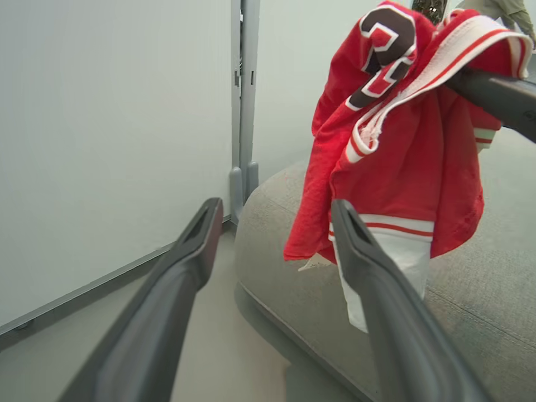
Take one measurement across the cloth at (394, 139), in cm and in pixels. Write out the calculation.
Actual size ≈ 13.2 cm
Edges: (314, 114), (478, 166)
Apparent size = √((478 − 314)² + (166 − 114)²) = 172 px
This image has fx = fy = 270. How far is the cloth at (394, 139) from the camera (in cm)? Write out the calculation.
Distance from the camera = focal length × actual size ÷ apparent size = 270 × 13.2 ÷ 172 = 20.7 cm
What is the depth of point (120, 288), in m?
0.681
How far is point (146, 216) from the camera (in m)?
0.648
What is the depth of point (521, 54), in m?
0.159
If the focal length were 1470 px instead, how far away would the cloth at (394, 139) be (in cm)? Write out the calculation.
Distance from the camera = focal length × actual size ÷ apparent size = 1470 × 13.2 ÷ 172 = 112.8 cm
